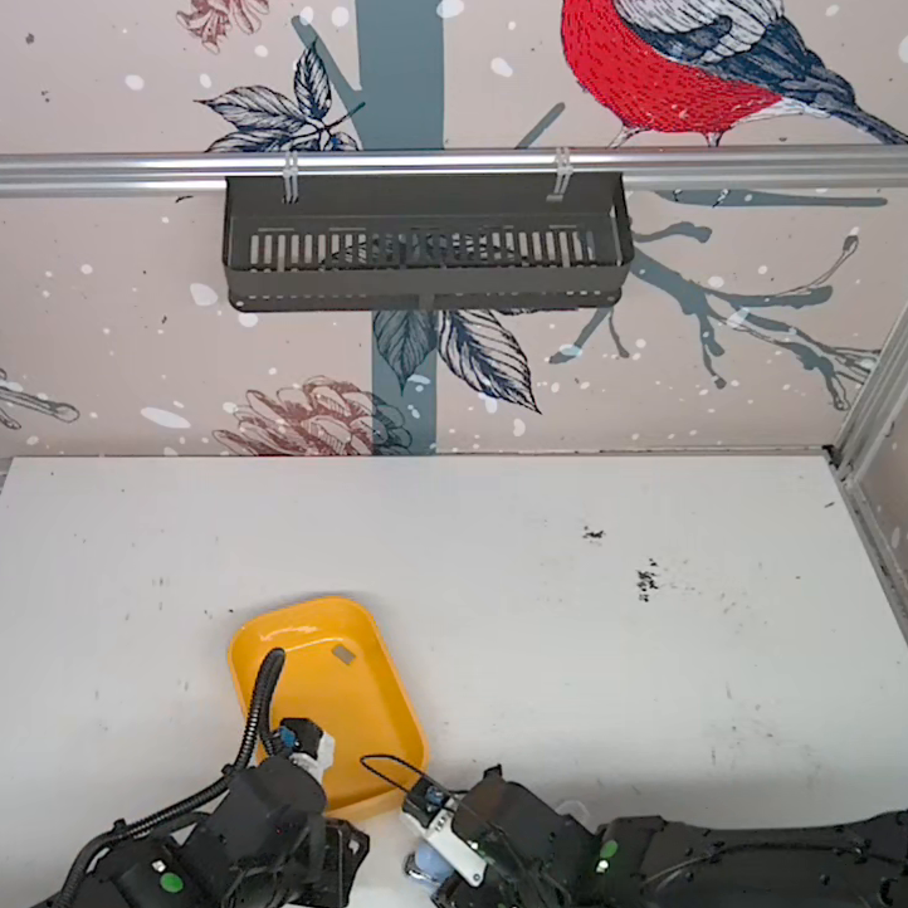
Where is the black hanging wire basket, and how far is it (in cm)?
(423, 243), 105.8 cm
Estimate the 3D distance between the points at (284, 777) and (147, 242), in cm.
65.8
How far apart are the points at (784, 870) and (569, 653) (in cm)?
53.0
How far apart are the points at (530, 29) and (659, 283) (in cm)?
33.6
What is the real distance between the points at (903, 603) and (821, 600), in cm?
14.1
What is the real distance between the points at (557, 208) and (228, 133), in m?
0.350
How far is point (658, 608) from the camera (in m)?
1.086
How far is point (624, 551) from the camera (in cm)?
113.4
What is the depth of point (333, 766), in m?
0.778
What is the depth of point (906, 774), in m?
0.951
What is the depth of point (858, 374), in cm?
118.1
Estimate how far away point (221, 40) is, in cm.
88.1
